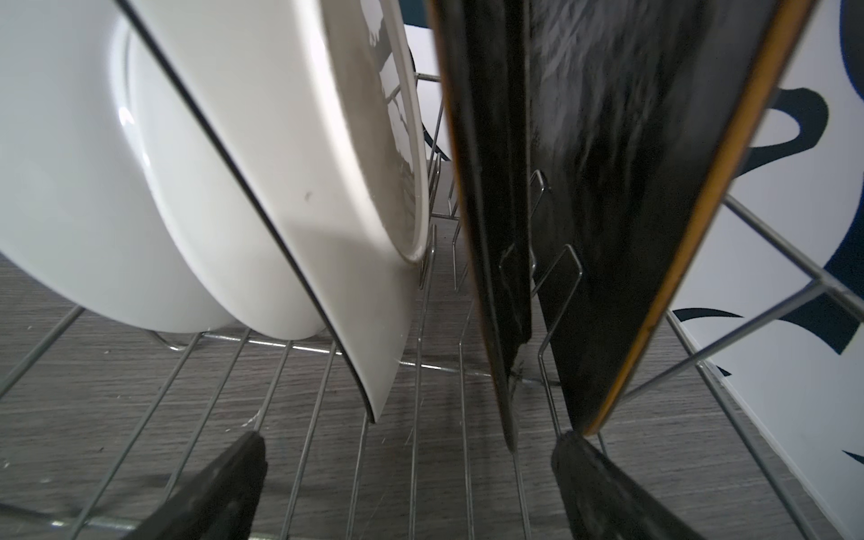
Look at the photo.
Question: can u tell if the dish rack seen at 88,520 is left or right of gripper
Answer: left

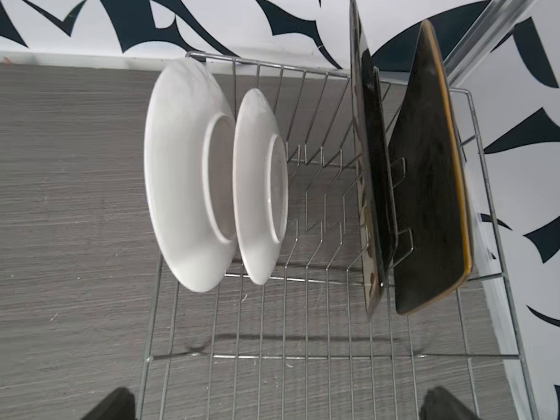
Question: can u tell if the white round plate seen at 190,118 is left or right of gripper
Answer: left

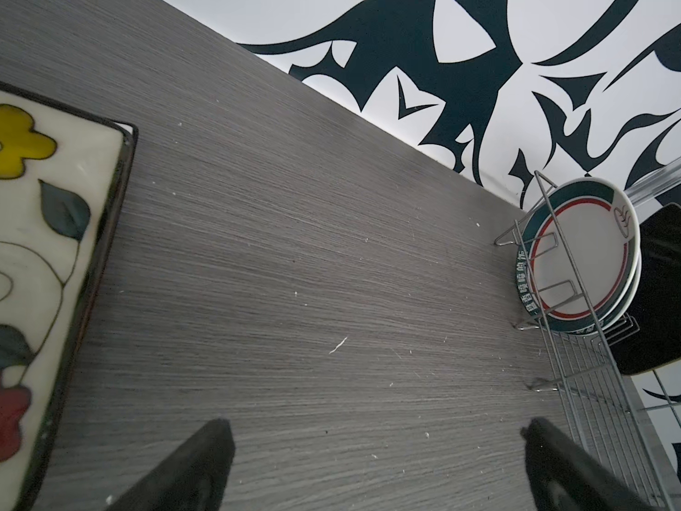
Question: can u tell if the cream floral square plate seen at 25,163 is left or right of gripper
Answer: left

